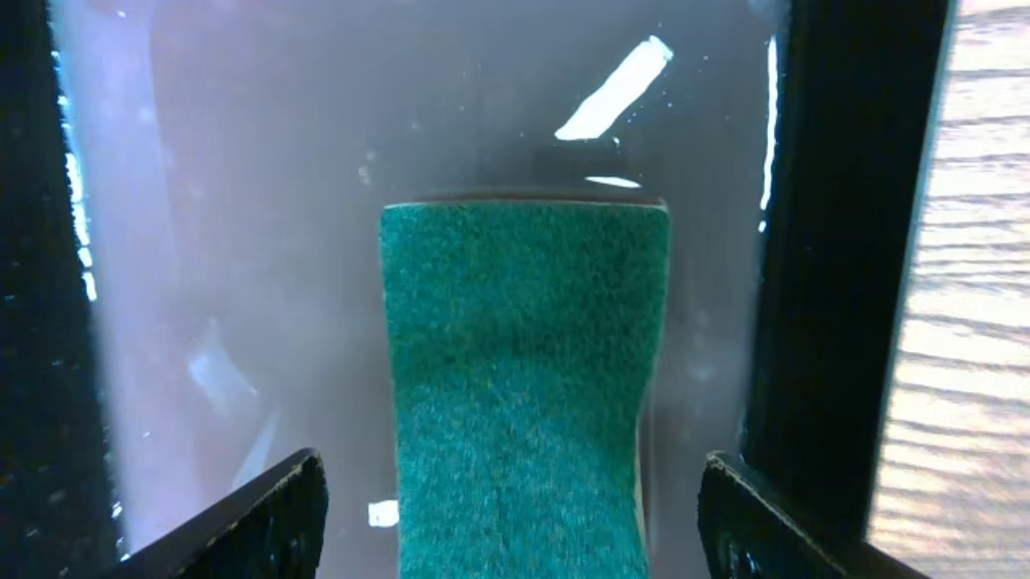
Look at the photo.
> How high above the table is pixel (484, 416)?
About 2.3 cm.
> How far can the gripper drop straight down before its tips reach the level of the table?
About 4.0 cm.
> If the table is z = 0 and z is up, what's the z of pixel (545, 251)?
About 2.3 cm.
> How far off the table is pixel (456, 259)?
About 2.3 cm.
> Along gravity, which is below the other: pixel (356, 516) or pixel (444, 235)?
Pixel (356, 516).
